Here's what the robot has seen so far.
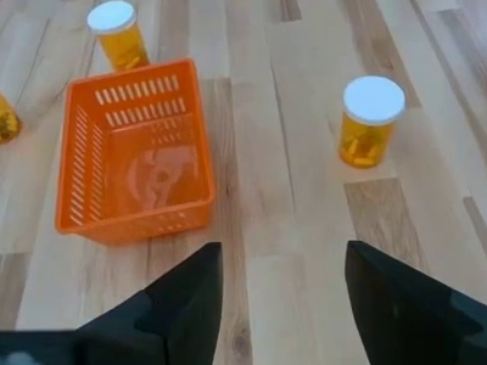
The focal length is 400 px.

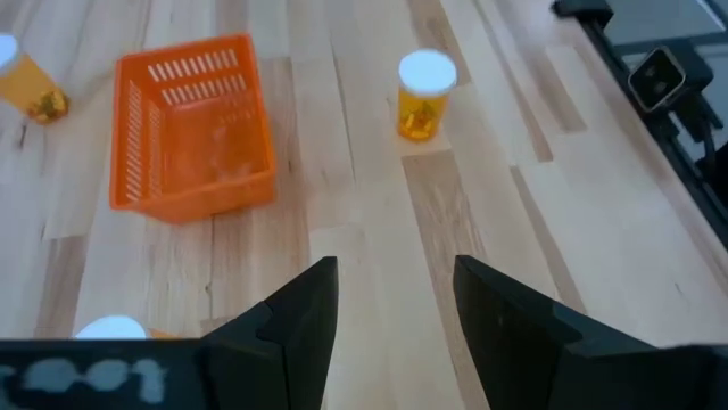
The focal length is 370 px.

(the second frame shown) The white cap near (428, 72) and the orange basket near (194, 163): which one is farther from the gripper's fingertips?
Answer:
the orange basket
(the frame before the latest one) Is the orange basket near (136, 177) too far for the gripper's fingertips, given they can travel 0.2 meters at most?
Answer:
yes
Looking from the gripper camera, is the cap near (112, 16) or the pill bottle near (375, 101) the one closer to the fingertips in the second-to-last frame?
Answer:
the pill bottle
